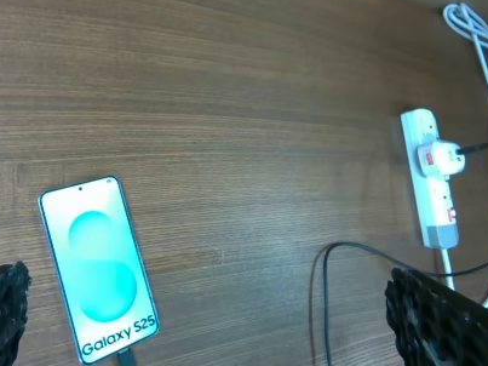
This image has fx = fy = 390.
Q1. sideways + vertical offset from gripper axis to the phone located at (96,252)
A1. 10.0cm left, 15.5cm down

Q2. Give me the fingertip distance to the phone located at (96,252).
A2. approximately 26.5cm

